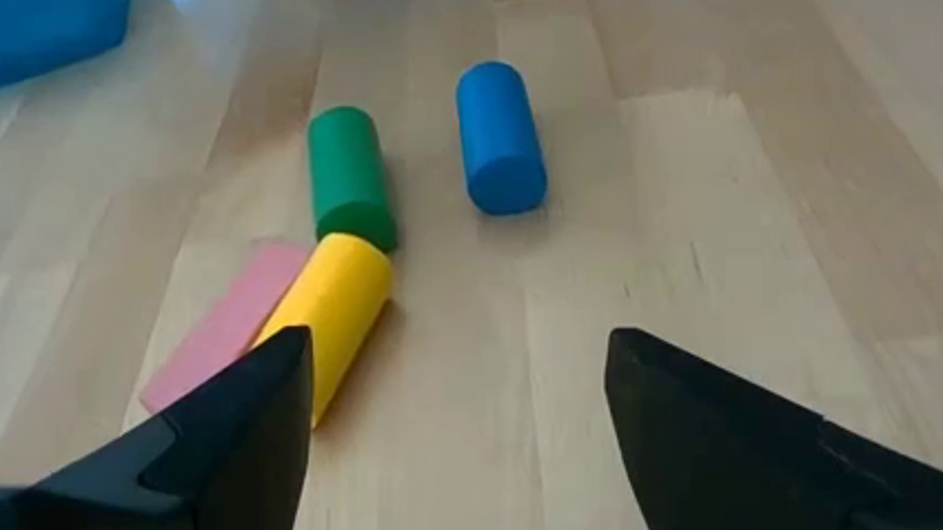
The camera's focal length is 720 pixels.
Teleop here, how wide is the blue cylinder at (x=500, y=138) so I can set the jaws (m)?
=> 0.029 metres
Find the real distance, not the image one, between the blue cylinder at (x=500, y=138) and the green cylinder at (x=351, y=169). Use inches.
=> 2.2 inches
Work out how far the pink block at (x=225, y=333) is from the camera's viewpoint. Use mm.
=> 248 millimetres
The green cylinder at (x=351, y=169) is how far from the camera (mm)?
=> 272 millimetres
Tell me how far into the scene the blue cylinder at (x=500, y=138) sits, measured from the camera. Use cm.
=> 26.3 centimetres
